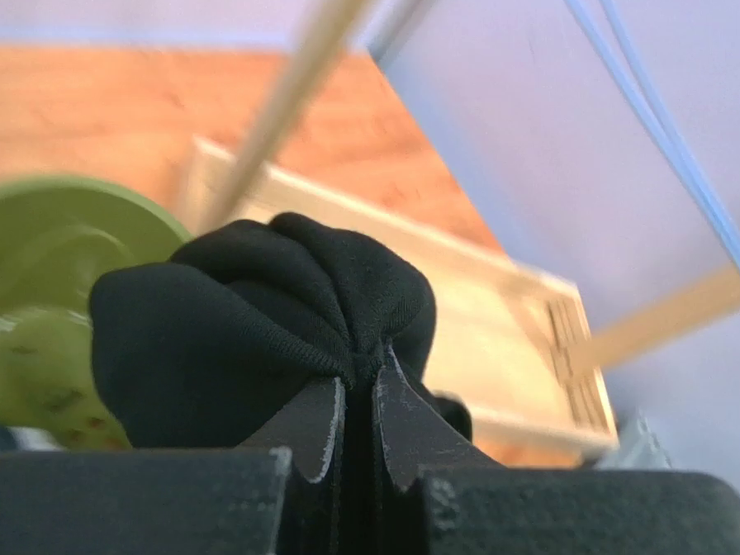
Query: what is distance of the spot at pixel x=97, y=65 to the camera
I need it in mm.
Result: 586 millimeters.
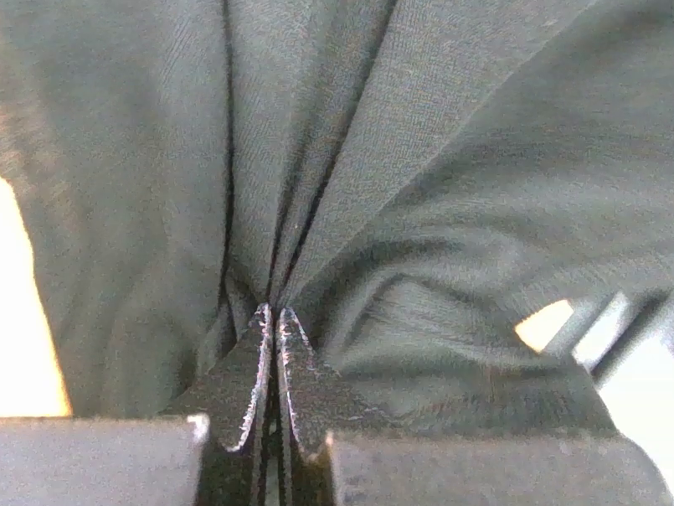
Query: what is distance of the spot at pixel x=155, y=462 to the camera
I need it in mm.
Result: 31 millimeters.
